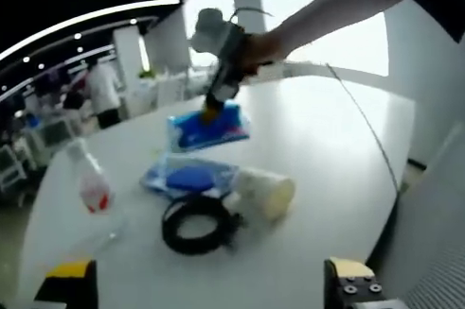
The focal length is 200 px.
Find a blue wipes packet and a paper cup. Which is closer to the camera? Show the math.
Blue wipes packet: pixel (190, 133), depth ≈ 34.1 cm
Paper cup: pixel (268, 190), depth ≈ 28.0 cm
Comparison: 28.0 < 34.1
Answer: paper cup
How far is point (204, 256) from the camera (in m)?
0.27
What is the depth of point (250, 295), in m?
0.20
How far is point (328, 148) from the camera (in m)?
0.45
